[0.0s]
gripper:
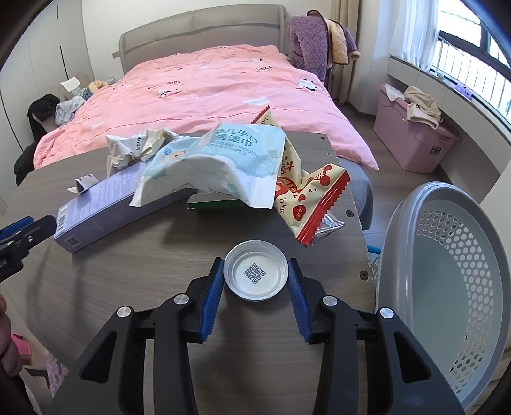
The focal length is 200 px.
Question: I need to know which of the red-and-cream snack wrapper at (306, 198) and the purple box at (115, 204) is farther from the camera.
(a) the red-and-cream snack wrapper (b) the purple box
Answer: b

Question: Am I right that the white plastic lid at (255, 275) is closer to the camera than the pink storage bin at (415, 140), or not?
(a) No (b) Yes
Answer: b

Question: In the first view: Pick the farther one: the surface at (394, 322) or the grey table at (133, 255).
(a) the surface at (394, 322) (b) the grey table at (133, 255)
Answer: b

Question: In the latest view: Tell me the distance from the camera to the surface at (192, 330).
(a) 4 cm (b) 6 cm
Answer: b

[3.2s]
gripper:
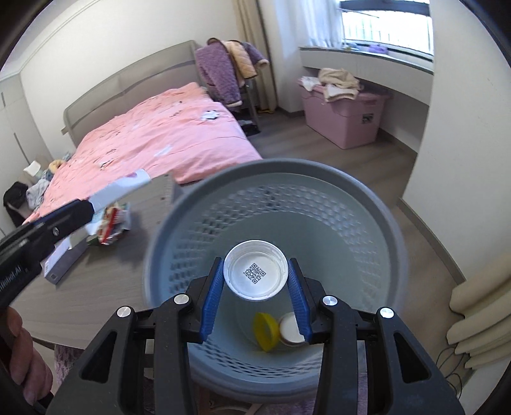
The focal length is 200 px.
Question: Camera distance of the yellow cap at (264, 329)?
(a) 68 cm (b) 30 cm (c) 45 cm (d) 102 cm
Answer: b

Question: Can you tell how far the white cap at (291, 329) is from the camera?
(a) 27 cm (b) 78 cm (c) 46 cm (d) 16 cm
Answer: a

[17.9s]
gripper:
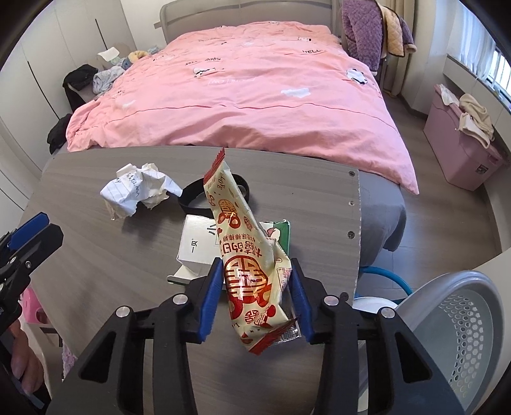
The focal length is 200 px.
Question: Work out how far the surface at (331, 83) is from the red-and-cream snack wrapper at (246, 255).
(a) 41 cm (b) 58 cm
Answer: b

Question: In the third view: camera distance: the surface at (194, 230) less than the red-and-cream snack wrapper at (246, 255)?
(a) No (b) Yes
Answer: a

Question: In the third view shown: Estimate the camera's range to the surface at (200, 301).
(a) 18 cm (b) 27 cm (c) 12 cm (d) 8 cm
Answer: d

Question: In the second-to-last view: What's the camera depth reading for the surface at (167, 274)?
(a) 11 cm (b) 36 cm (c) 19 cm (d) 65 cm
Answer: c

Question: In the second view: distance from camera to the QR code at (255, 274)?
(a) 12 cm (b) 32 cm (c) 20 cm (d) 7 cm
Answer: a

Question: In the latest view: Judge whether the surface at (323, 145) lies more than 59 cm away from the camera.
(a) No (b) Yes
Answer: a

